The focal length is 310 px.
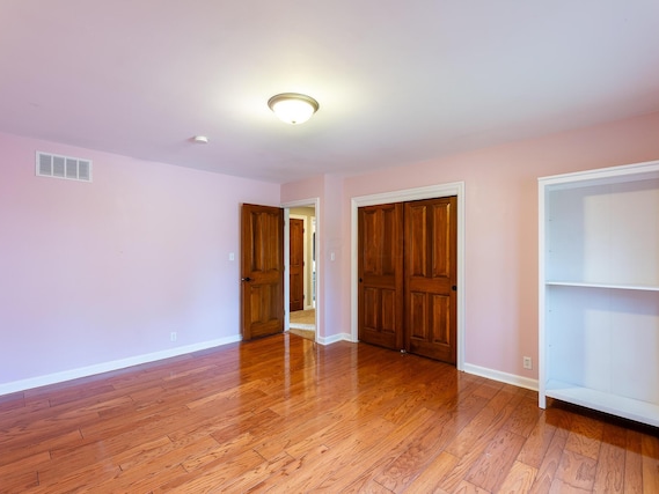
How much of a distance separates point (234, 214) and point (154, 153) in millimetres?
1365

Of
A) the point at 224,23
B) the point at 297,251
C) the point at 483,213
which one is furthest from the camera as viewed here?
the point at 297,251

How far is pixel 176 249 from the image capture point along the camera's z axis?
412 cm

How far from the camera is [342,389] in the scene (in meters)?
3.06

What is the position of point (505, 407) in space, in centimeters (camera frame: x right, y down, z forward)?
(151, 138, 266)

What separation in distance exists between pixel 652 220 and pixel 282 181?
424 centimetres

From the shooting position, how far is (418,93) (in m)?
2.13

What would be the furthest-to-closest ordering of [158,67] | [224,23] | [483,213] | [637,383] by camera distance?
[483,213] → [637,383] → [158,67] → [224,23]

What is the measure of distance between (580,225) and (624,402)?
144 cm

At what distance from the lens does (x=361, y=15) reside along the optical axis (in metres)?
1.44

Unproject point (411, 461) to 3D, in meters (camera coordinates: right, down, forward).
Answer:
(0.53, 1.39, 2.02)

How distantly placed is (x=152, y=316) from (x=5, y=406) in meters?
1.40

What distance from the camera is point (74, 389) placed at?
10.2 ft

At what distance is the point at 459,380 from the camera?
324 cm

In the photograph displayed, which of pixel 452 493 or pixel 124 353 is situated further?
pixel 124 353

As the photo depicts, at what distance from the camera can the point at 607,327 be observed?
8.48 feet

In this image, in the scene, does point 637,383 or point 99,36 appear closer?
point 99,36

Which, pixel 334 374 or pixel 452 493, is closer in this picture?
pixel 452 493

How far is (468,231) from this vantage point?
3.42 meters

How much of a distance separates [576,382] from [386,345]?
2.09 meters

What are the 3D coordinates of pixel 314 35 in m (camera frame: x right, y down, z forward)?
(-0.07, -1.06, 1.58)

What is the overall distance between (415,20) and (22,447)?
3618mm

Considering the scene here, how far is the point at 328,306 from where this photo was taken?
4.56 meters
